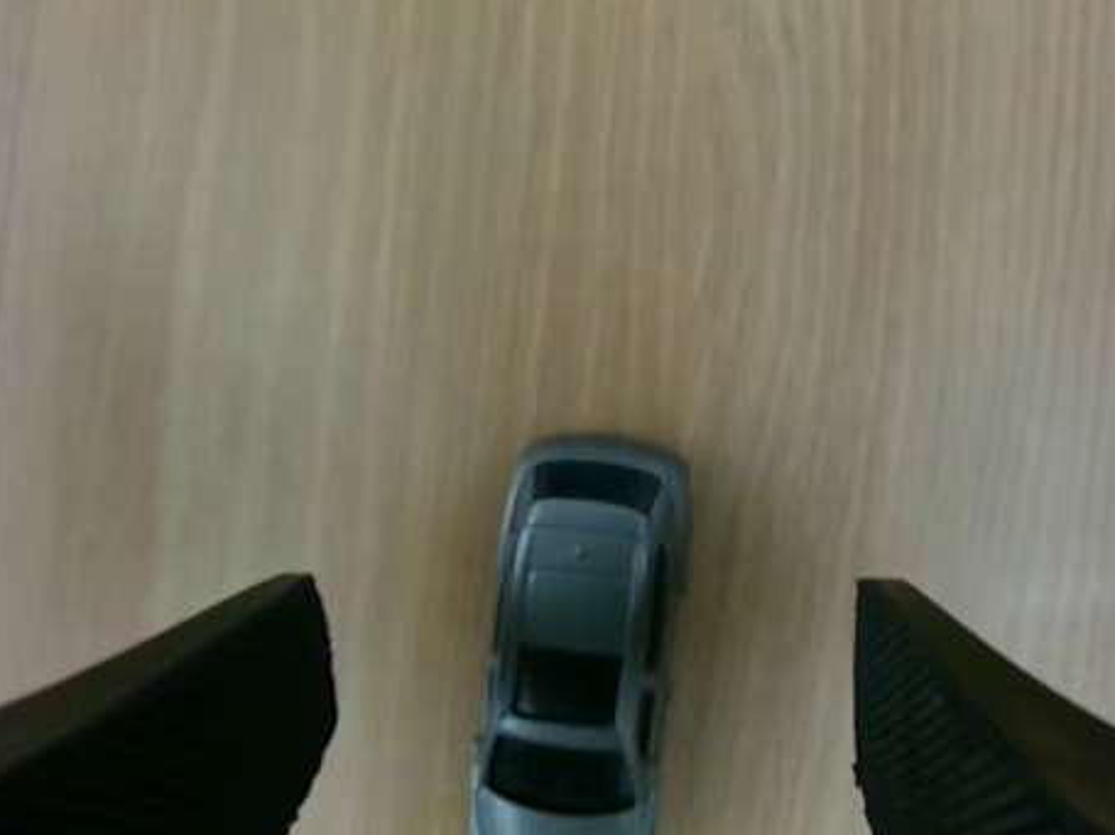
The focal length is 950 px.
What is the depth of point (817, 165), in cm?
14.9
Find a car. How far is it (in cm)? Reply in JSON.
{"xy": [591, 549], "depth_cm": 12.6}
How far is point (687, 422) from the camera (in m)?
0.148
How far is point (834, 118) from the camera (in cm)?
14.9
